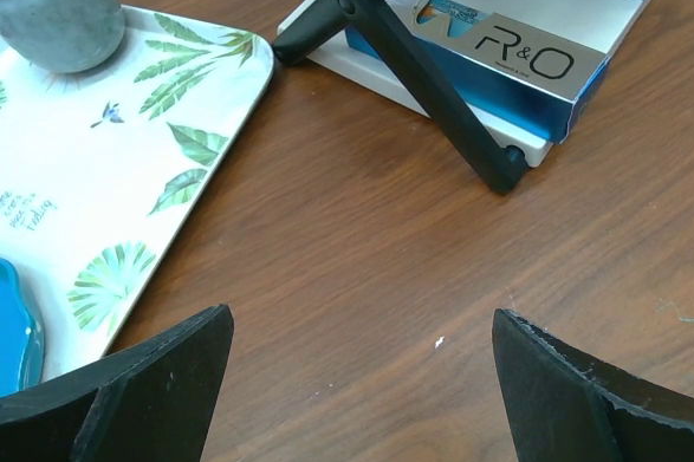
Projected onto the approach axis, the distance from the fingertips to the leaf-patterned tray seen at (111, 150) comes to two hundred thirty-two millimetres.
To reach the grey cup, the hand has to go left.
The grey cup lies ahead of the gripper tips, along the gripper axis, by three hundred one millimetres.
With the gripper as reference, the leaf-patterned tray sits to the left.
